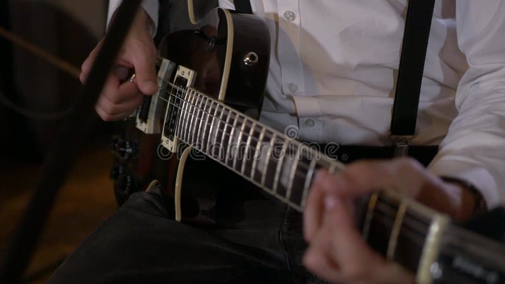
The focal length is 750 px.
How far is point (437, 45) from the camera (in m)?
0.981
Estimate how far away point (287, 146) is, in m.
0.778
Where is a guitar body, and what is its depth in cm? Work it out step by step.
Pixel: (215, 76)
Edges: (120, 202), (243, 15)
Size in the image = √((243 - 120)² + (202 - 15)²) = 224 px
Physical size ≈ 29.7 cm
Depth = focal length × physical size / size in the image = 750 × 29.7 / 224 = 99.4 cm
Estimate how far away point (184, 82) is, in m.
1.001
